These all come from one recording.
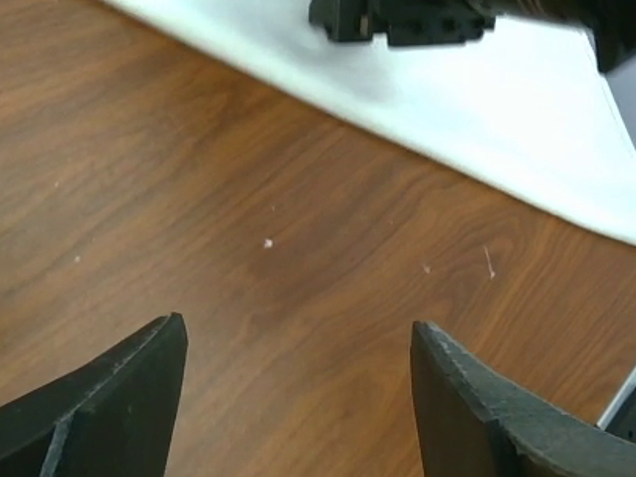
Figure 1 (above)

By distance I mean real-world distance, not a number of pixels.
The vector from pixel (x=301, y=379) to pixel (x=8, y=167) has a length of 19 cm.
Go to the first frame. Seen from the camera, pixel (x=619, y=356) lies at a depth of 52 cm.
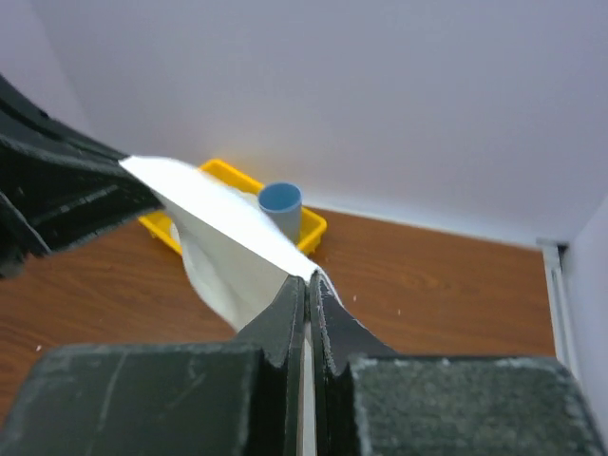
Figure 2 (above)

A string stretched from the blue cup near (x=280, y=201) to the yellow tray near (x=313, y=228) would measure 9 cm.
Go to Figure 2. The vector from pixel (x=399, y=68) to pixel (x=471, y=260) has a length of 40 cm.
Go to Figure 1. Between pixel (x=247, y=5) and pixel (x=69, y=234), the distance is 17 cm.
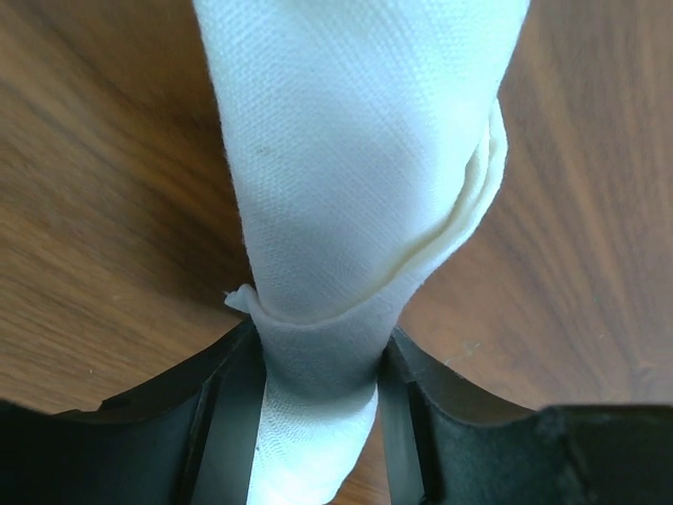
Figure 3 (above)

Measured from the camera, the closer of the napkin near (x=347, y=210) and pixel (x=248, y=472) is the napkin near (x=347, y=210).
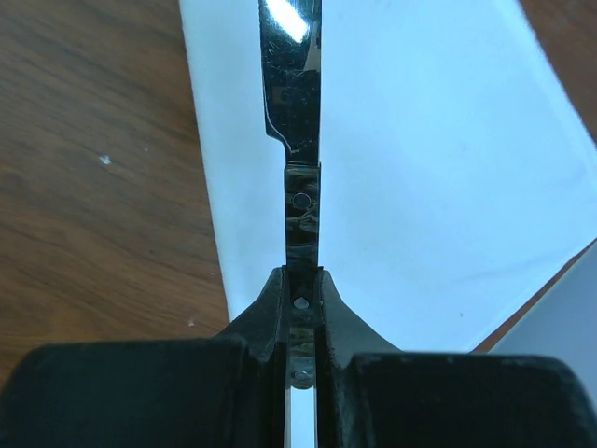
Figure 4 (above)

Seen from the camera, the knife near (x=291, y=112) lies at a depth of 11 cm.
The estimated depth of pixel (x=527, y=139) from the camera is 25 cm.
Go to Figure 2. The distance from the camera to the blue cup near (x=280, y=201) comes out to 78 cm.
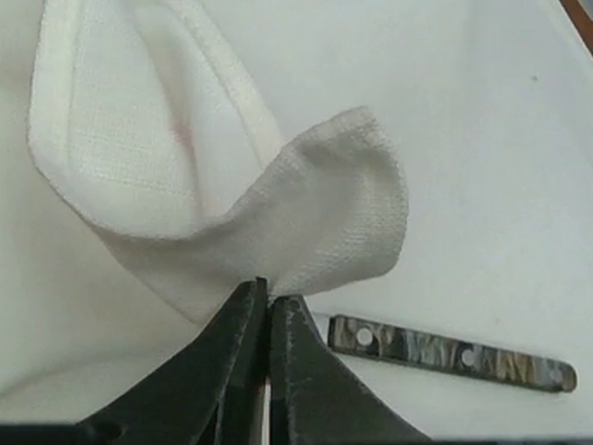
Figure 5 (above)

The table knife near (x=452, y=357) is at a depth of 26 cm.
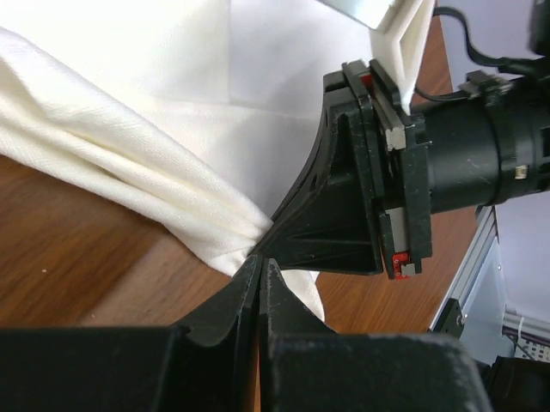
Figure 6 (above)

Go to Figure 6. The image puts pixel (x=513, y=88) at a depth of 15 cm.
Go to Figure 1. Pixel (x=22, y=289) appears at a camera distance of 28 cm.
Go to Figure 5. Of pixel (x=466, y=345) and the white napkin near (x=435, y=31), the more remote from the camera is the white napkin near (x=435, y=31).
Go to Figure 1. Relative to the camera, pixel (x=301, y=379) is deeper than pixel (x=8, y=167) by 7 cm.
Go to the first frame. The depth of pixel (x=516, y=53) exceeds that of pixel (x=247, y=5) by 12 cm.
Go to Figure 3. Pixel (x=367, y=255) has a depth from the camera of 10 cm.
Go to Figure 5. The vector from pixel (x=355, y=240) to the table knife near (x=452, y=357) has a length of 14 cm.
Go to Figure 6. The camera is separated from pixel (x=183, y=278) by 19 cm.
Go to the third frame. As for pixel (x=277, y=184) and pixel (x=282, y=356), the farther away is pixel (x=282, y=356).
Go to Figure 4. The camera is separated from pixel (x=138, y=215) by 21 cm.
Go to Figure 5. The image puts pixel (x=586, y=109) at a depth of 34 cm.
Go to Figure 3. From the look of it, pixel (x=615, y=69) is 10 cm from the camera.
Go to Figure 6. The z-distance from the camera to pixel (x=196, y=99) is 19 cm.
